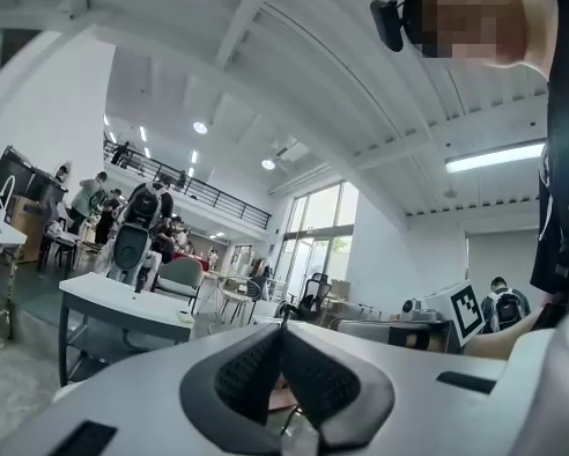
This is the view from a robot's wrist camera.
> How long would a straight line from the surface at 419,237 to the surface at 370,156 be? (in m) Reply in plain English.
2.21 m or so.
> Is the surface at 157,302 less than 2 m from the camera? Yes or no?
yes
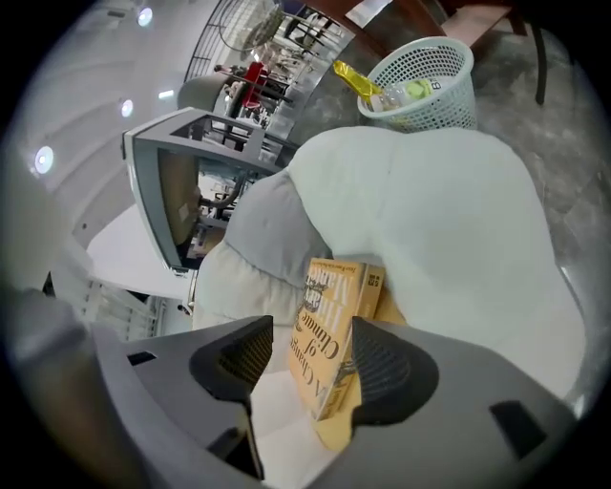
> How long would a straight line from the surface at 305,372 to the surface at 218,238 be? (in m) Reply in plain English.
2.54 m or so.
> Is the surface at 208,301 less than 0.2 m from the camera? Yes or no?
no
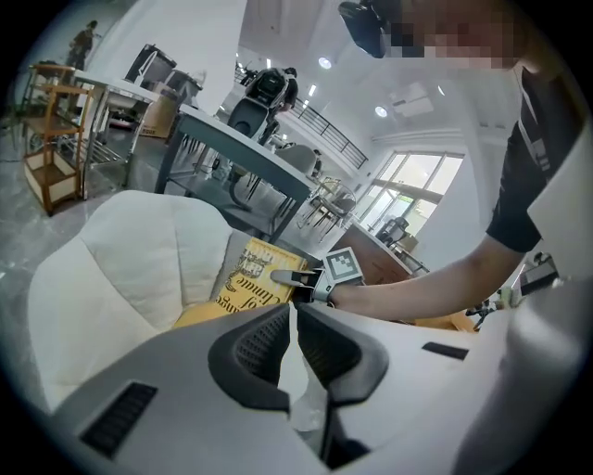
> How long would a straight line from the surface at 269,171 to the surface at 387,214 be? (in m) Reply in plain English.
5.00 m or so.
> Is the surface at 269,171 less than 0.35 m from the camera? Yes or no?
no
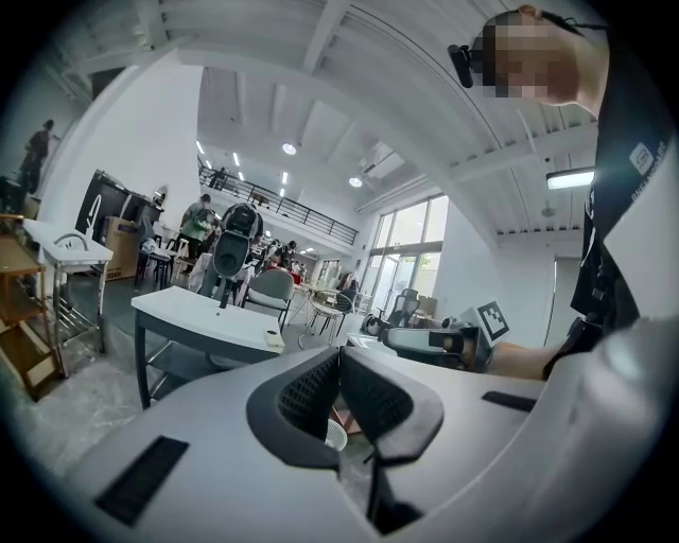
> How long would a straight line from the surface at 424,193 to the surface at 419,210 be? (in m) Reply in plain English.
0.57 m or so.
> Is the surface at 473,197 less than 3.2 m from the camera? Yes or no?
yes
